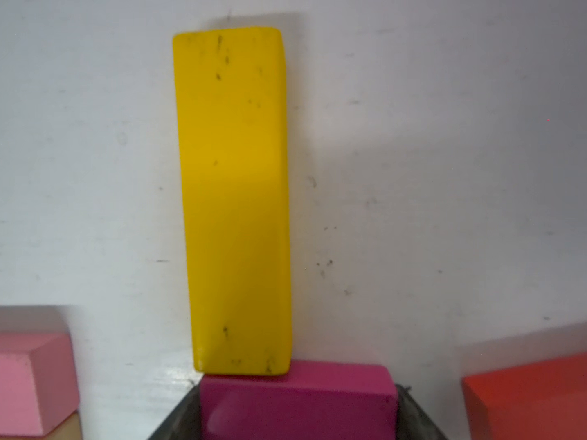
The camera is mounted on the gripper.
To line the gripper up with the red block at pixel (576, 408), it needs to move 3.0 inches to the right.
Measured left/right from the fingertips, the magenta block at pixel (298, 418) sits 0.1 inches to the left.
